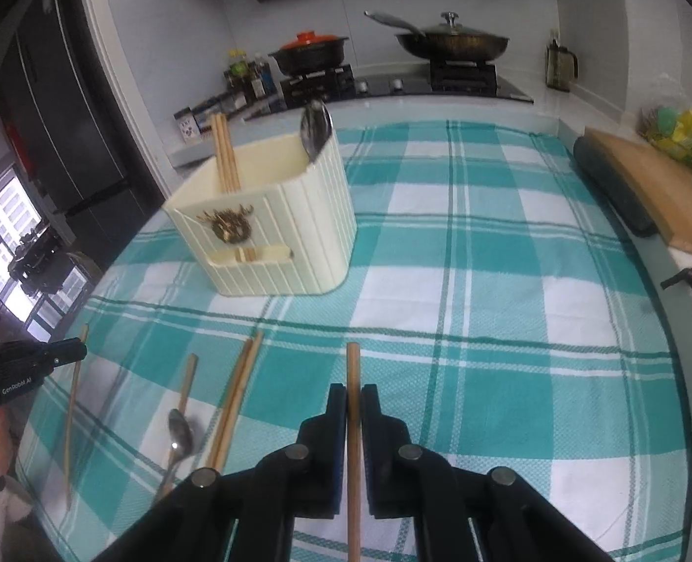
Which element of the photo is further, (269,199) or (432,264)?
(432,264)

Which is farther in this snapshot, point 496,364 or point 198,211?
point 198,211

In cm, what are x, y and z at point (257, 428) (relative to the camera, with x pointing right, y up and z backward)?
(-7.1, -11.5, -21.1)

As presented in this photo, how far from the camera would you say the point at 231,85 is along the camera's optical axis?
0.92 meters

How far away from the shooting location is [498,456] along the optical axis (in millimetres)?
160

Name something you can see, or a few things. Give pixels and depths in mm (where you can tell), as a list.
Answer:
- wooden board [660,198]
- dark roll [608,183]
- spoon [180,429]: 193 mm

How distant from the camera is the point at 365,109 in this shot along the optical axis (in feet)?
1.88

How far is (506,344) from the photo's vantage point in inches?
8.58

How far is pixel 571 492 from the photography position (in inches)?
4.85

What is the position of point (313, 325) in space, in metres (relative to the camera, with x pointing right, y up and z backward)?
(-0.030, -0.041, -0.273)

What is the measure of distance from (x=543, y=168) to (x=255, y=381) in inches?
20.21

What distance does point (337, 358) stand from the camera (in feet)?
0.80

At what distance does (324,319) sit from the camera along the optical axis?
27.5 cm

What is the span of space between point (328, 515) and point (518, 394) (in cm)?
18.9

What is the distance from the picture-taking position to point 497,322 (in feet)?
0.77

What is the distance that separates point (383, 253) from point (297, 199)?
0.13 metres

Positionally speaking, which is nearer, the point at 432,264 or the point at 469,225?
the point at 432,264

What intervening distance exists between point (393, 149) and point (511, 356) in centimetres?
42.6
